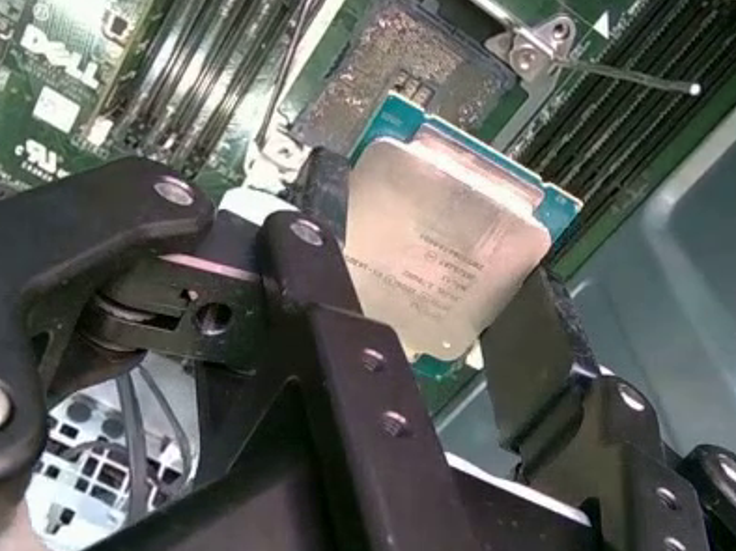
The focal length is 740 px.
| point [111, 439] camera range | 0.336 meters. |
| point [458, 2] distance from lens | 0.229 meters. |
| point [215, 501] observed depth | 0.068 meters. |
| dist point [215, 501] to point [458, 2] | 0.196 meters. |
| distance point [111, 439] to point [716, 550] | 0.288 meters. |
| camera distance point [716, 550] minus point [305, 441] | 0.025 meters. |
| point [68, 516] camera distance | 0.244 meters. |
